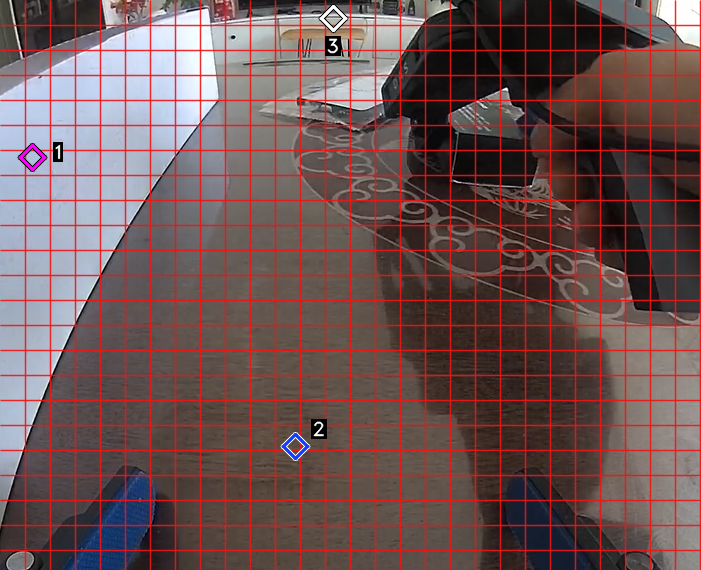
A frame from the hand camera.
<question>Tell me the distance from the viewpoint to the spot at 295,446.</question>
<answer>Somewhere near 4.6 in.</answer>
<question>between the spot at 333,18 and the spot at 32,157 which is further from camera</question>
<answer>the spot at 333,18</answer>
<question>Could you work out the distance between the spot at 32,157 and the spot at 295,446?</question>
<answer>Straight line: 5.4 in.</answer>
